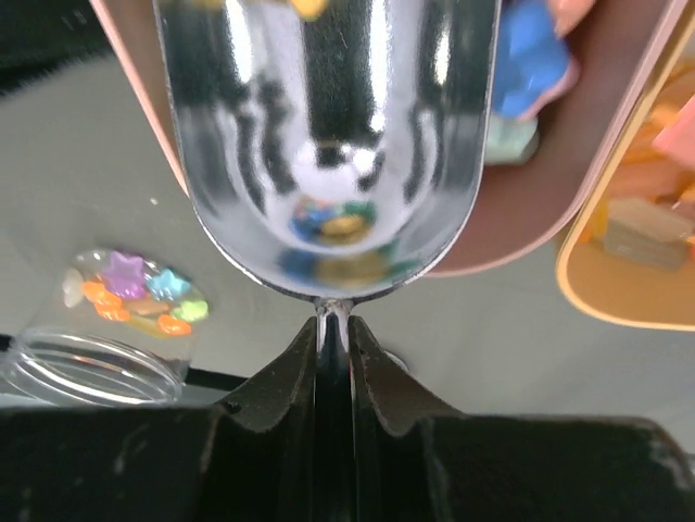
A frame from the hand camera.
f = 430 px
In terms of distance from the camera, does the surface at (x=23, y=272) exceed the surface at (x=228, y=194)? yes
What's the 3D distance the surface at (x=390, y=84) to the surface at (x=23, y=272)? around 266 mm
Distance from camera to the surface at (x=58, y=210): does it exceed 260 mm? no
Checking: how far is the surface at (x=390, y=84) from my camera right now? around 89 mm
